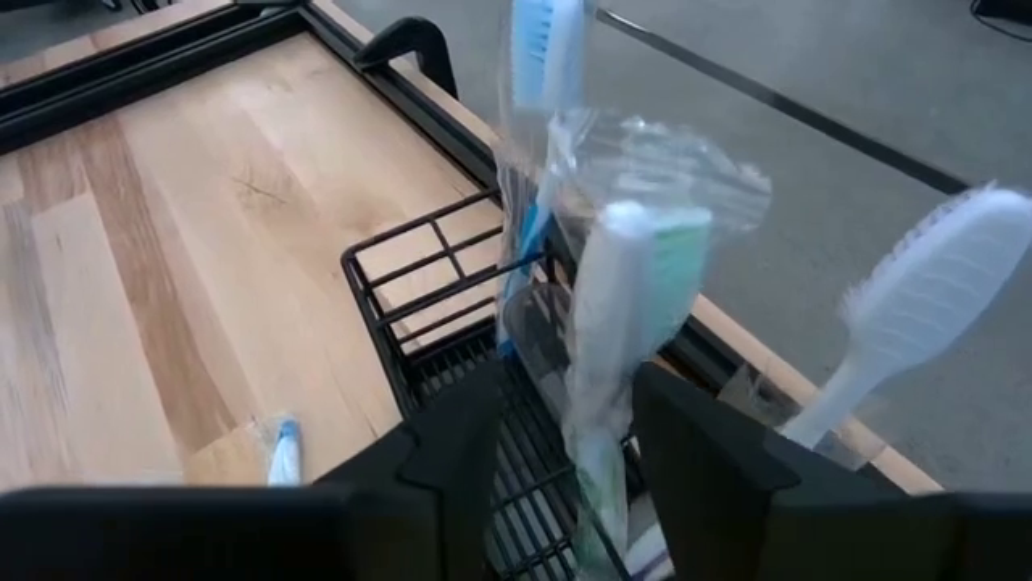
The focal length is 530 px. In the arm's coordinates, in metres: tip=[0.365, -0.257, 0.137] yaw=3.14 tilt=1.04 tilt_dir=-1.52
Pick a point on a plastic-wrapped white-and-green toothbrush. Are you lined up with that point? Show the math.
Plastic-wrapped white-and-green toothbrush: at (621, 291)
Spot straight below the gripper: (567, 380)
Error right in the image ≈ 0.010 m
Error up in the image ≈ 0.006 m
Image right, in the arm's axes = (cos(yaw), sin(yaw)) = (cos(3.14), sin(3.14)) = (-1.000, 0.002)
Image up, in the arm's axes = (-sin(yaw), cos(yaw)) = (-0.002, -1.000)
Move = error right × image right + error up × image up = 0.010 × (-1.000, 0.002) + 0.006 × (-0.002, -1.000) = (-0.010, -0.006) m
New position = tip + move = (0.365, -0.257) + (-0.010, -0.006) = (0.355, -0.263) m
Length of the move = √((-0.010)² + (-0.006)²) = 0.012 m
Lined up (within 0.02 m)? 0.012 < 0.02, so yes
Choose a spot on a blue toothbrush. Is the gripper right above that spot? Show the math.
Blue toothbrush: at (531, 47)
Spot straight below the gripper: (567, 380)
Error right in the image ≈ -0.004 m
Error up in the image ≈ 0.068 m
Image right, in the arm's axes = (cos(yaw), sin(yaw)) = (cos(3.14), sin(3.14)) = (-1.000, 0.002)
Image up, in the arm's axes = (-sin(yaw), cos(yaw)) = (-0.002, -1.000)
Move = error right × image right + error up × image up = -0.004 × (-1.000, 0.002) + 0.068 × (-0.002, -1.000) = (0.004, -0.068) m
New position = tip + move = (0.365, -0.257) + (0.004, -0.068) = (0.369, -0.325) m
Length of the move = √(0.004² + (-0.068)²) = 0.068 m
Lined up (within 0.02 m)? 0.068 ≥ 0.02, so no
